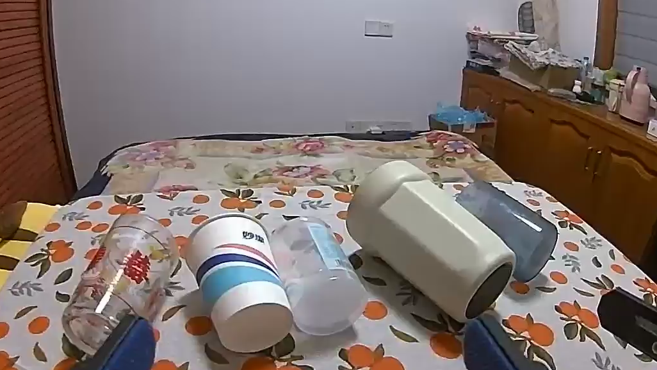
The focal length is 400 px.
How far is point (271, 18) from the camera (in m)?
1.934
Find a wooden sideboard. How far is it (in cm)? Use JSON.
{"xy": [618, 177], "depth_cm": 117.6}
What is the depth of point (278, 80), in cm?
210.9
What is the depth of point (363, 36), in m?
2.066
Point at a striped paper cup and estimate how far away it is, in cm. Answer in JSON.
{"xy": [230, 258], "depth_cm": 26.0}
